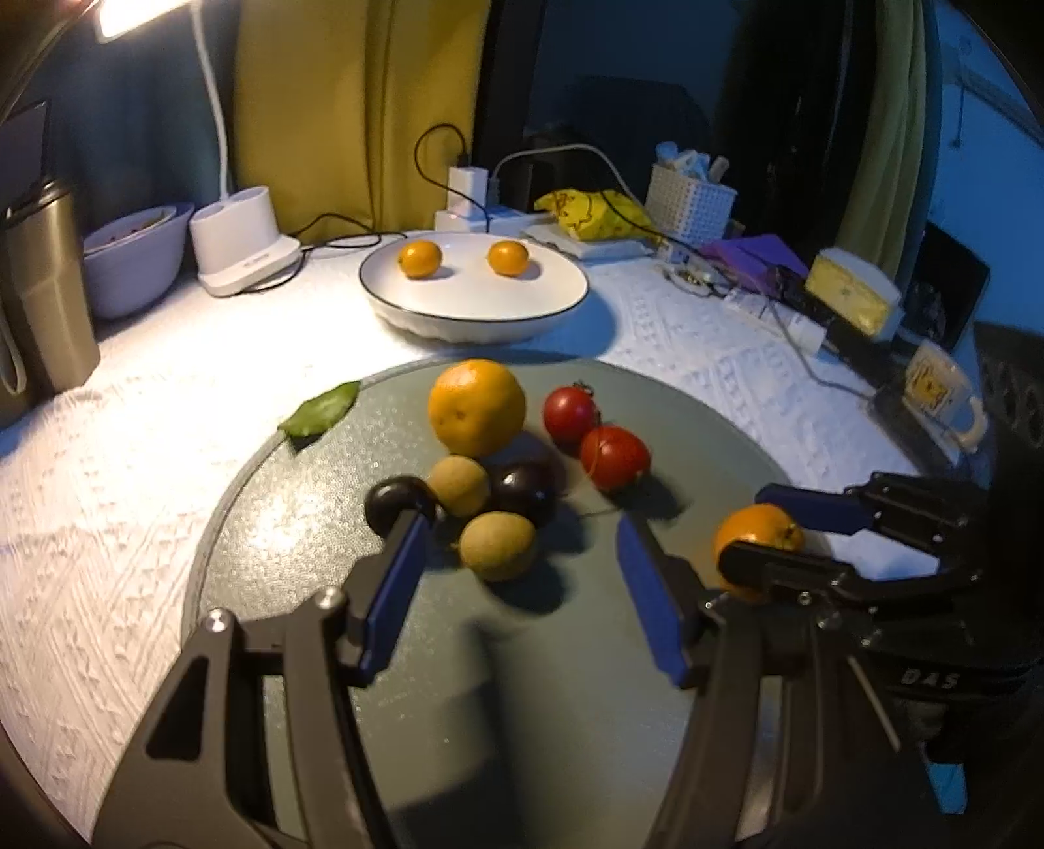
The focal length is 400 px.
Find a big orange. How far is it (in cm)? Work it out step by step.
Location: (475, 406)
Edge pixels: (432, 430), (521, 385)
Size in the image = √((521 - 432)² + (430 - 385)²) = 100 px
Real size ≈ 4.3 cm
Distance = focal length · real size / size in the image = 400 · 4.3 / 100 = 17.2 cm
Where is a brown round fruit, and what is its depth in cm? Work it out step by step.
Location: (496, 545)
Edge pixels: (455, 547), (535, 547)
Size in the image = 535 - 455 = 80 px
Real size ≈ 2.8 cm
Distance = focal length · real size / size in the image = 400 · 2.8 / 80 = 14.0 cm
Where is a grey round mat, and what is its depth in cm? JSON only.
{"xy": [457, 717], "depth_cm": 10.3}
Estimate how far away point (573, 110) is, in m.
0.48
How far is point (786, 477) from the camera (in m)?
0.21
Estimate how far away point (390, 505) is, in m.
0.14
